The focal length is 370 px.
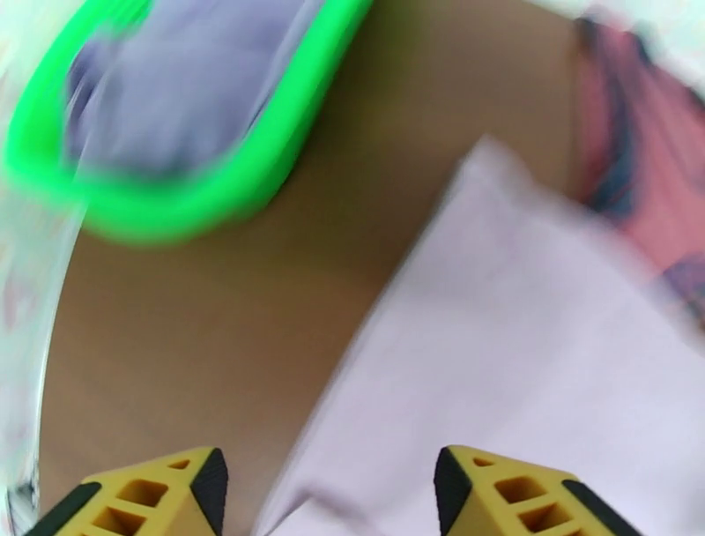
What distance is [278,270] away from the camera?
227mm

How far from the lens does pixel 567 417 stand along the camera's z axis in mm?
183

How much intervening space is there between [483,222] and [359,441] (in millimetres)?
150

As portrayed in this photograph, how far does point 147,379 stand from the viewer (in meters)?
0.23

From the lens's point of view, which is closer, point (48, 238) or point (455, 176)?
point (455, 176)

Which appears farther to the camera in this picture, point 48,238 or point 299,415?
point 48,238

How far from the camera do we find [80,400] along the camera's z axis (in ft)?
0.79

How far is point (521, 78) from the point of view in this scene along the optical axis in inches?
8.68

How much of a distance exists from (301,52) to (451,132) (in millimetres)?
123

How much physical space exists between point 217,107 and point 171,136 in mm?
33

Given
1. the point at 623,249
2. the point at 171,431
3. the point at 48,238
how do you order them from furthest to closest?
the point at 48,238, the point at 171,431, the point at 623,249

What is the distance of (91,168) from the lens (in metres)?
0.17

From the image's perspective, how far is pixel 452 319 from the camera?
20.6 centimetres

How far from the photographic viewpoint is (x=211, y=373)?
0.22 metres

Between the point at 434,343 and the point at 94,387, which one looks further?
the point at 94,387

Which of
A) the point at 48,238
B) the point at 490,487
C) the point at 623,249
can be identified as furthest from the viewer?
the point at 48,238

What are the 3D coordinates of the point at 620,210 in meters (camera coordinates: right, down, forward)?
(0.179, -0.042, 0.174)

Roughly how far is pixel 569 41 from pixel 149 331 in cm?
41.8

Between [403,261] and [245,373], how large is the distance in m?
0.12

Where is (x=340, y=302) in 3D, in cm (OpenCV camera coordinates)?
(0.3, 1.5, 21.8)

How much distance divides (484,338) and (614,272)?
0.350ft

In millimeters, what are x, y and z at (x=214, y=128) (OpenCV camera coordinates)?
(-67, -84, 188)

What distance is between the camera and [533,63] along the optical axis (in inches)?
8.70
